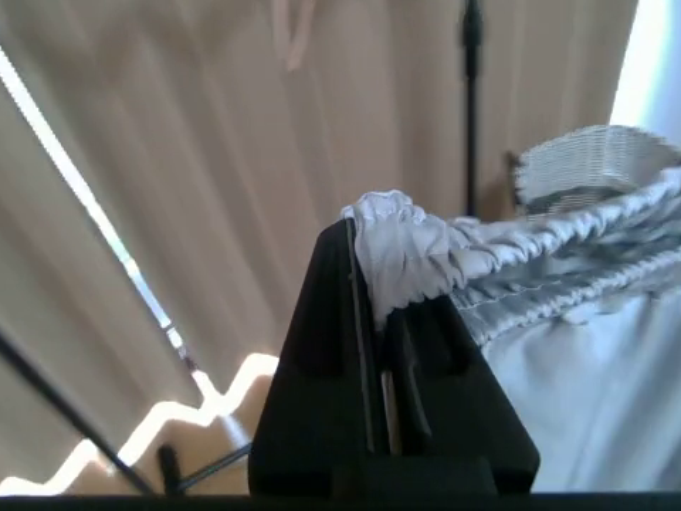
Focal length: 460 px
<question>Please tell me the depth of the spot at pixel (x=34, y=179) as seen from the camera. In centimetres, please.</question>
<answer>70.5</answer>
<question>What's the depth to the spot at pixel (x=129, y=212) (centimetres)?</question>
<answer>80.5</answer>
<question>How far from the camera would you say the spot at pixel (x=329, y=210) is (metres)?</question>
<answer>1.019</answer>
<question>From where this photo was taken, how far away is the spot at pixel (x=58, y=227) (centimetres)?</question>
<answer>76.4</answer>
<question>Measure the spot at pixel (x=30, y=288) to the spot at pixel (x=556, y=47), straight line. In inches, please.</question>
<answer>48.1</answer>
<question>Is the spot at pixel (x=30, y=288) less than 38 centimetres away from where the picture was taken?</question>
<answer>no</answer>
